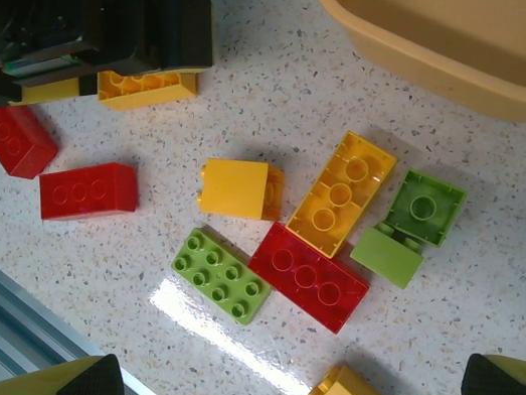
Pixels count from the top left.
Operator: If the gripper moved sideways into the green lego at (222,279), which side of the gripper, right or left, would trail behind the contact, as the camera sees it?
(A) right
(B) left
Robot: A
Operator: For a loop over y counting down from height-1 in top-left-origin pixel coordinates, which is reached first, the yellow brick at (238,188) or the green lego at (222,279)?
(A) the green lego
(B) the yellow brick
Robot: A
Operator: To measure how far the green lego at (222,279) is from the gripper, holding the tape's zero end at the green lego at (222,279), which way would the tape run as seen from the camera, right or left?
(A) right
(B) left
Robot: A
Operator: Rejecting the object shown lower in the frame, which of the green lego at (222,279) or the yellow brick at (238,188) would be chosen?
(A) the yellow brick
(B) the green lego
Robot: A
